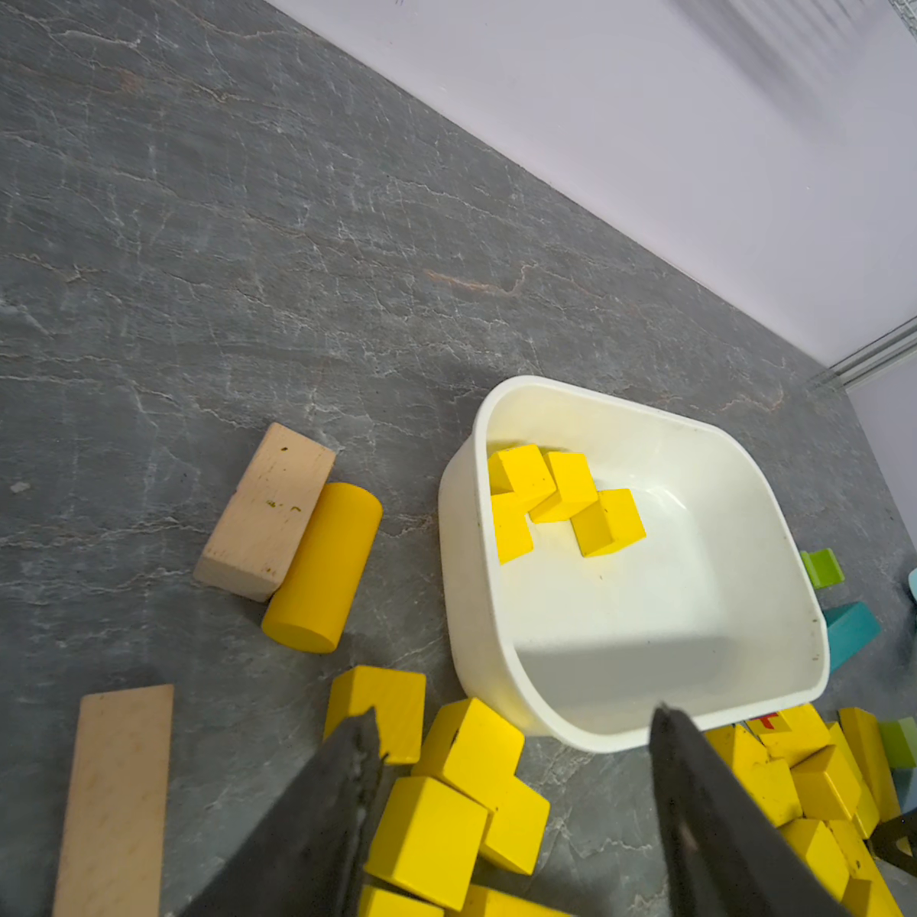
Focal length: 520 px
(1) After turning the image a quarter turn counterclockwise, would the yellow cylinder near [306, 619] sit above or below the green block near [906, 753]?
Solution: Below
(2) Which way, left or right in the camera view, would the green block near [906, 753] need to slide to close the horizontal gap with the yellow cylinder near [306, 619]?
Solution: Left
